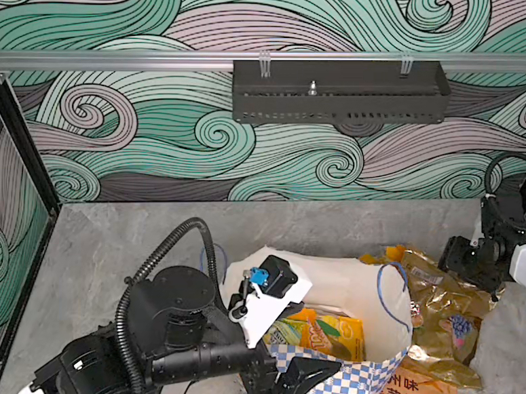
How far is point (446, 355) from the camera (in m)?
0.90
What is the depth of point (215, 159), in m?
1.18
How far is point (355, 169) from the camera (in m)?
1.23
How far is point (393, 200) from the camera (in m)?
1.27
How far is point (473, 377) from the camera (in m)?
0.91
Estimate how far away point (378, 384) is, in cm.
69.7
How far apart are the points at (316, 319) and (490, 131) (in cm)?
62.8
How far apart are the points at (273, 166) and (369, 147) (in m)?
0.24
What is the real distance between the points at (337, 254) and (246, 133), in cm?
35.3
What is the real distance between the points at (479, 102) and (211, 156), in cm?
61.5
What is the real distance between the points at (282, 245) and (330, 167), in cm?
23.4
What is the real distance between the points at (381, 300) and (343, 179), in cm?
62.9
